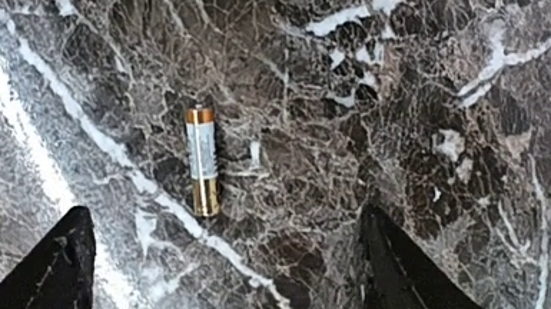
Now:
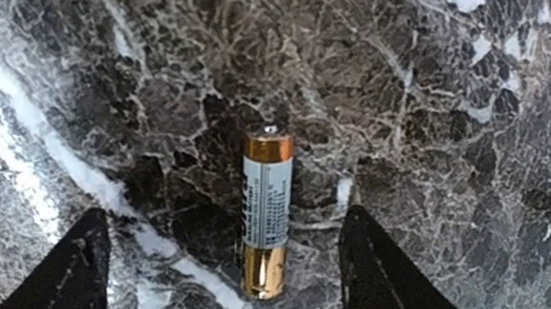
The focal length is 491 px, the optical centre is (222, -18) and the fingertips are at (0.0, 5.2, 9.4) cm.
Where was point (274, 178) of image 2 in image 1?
[201, 133]
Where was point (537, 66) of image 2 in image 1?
[388, 67]
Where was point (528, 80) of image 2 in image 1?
[382, 78]
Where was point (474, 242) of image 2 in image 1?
[365, 195]
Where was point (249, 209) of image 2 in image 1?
[191, 154]
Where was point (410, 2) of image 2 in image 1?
[280, 32]
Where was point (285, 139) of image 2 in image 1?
[207, 110]
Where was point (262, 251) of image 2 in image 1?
[200, 181]
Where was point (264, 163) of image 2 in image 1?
[194, 124]
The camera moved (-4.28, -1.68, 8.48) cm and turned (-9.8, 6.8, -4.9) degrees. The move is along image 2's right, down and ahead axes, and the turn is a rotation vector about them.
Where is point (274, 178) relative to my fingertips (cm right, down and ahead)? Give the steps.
In image 1: (201, 133)
Lens distortion: large, but it has little effect on this depth
With the camera's turn undone = (201, 133) rotated by (9.8, -6.8, 4.9) degrees = (135, 42)
Disparity in x = 135 - 274 = -139 px
Pixels from centre = 135 - 222 = -87 px
Depth = (focal length * move right - pixels from centre * move ahead) / disparity = (491 * (-4.28) - (-87) * 8.48) / (-139) = (-2101.48 - (-737.76)) / (-139) = -1363.72 / (-139) = 9.8 cm
Right of the camera ~ 1.1 cm
Down from the camera ~ 4.1 cm
Offset = (right, down, depth) - fingertips = (1.1, 4.1, 9.8) - (0.0, 5.2, 9.4) = (1.1, -1.1, 0.4) cm
Would the fingertips close on that exact spot? maybe
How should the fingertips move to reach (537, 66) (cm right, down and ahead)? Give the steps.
In image 1: (388, 67)
Lens distortion: too large to triangulate
Estimated depth ~ 11.2 cm
Right of the camera ~ 8.4 cm
Down from the camera ~ 2.2 cm
Offset = (right, down, depth) - fingertips = (8.4, 2.2, 11.2) - (0.0, 5.2, 9.4) = (8.4, -3.0, 1.8) cm
Would the fingertips close on that exact spot? no
